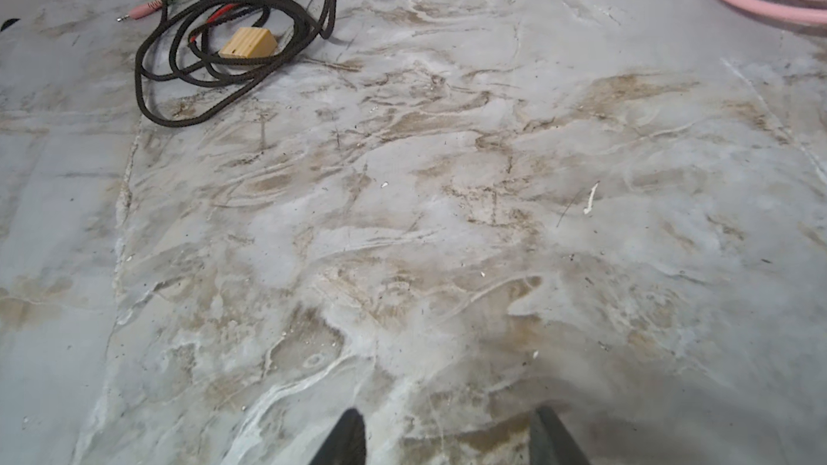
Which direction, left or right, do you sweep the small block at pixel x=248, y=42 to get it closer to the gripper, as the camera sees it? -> Right.
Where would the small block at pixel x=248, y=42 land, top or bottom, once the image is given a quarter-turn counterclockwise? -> Bottom.
